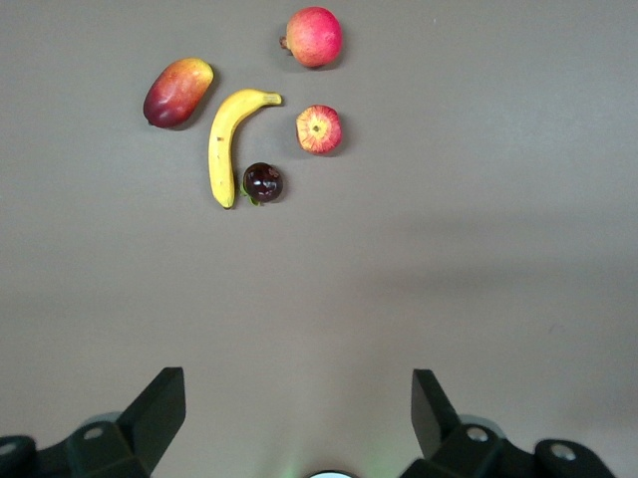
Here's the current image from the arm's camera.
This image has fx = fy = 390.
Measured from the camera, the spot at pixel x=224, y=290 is 654 millimetres away.
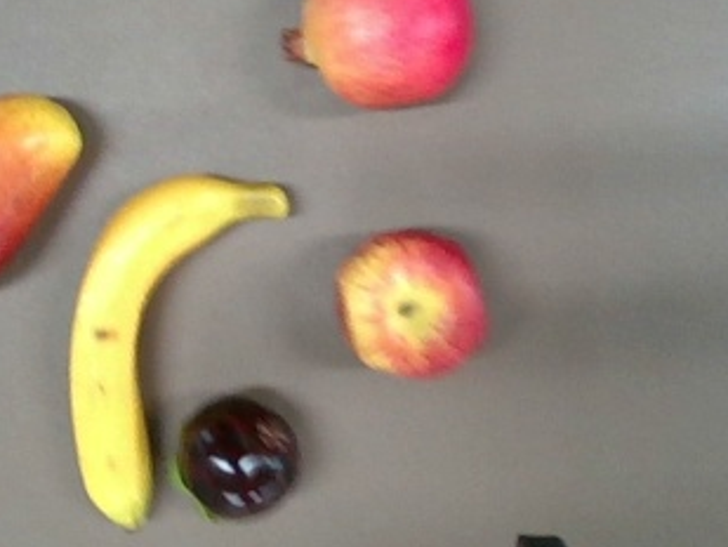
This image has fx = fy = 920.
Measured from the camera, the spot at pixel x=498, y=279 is 477 millimetres away.
